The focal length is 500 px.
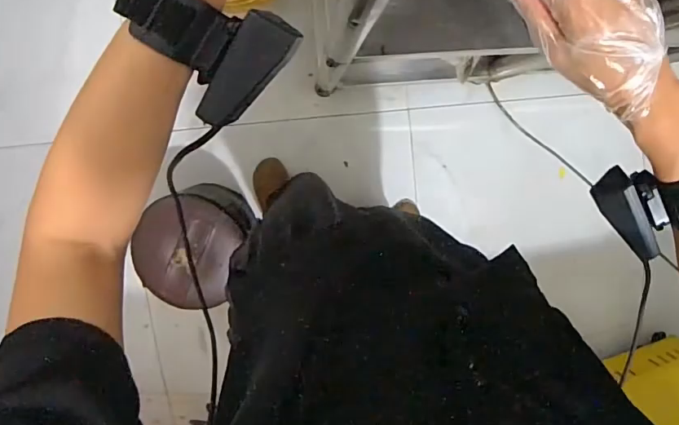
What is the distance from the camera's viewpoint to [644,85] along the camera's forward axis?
0.256 meters

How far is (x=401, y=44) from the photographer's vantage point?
0.700m

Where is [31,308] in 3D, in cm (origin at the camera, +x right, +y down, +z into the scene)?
(-15.2, 5.4, 21.5)

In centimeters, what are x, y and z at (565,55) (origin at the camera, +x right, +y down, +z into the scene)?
(13.8, -9.0, 27.1)

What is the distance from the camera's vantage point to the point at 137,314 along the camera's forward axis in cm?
132.8

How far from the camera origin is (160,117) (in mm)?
263

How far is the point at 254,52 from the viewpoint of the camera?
0.262 metres

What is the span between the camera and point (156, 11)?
0.763ft

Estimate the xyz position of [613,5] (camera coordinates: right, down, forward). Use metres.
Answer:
(0.159, -0.112, 0.238)

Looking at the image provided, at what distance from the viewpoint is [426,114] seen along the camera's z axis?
4.399ft

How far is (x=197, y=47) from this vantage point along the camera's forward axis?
0.840ft

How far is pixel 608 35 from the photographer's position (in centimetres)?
24.5
